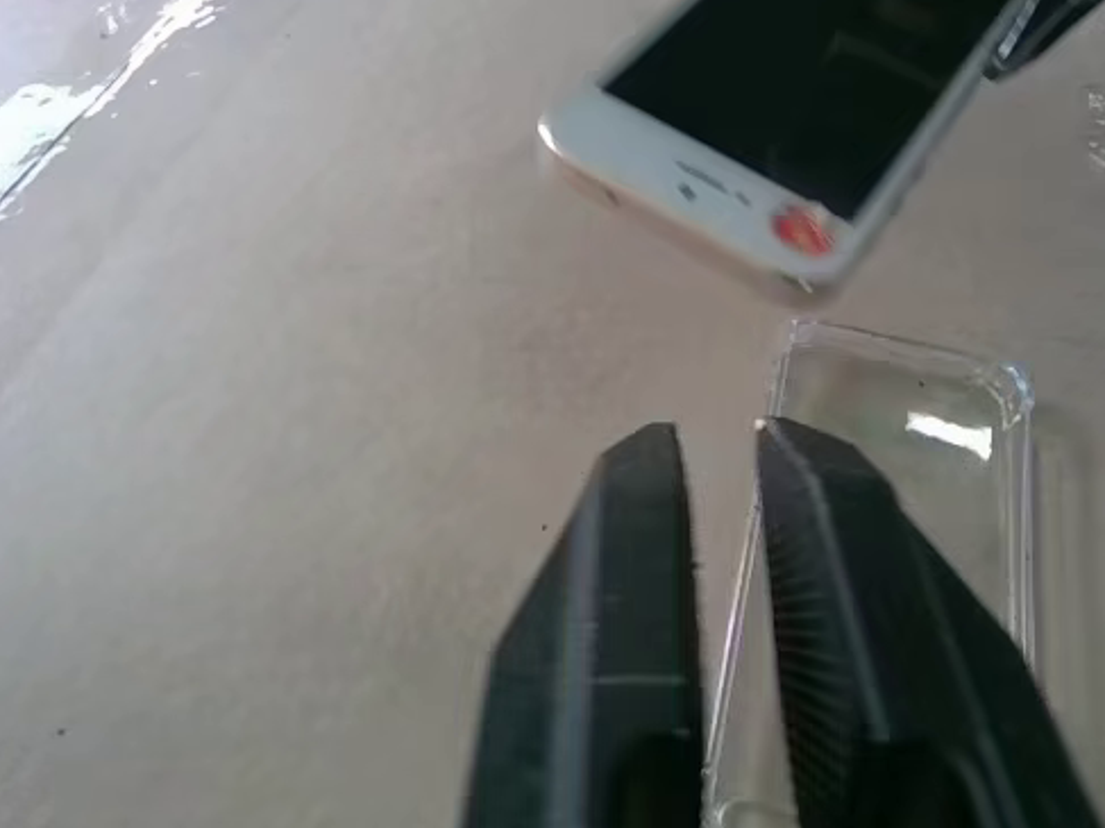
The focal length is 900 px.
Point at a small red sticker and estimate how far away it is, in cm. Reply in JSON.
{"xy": [799, 227], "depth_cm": 14.2}
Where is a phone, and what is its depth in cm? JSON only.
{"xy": [779, 112], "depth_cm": 15.9}
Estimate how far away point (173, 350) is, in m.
0.21
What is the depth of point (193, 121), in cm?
26.5
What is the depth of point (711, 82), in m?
0.16
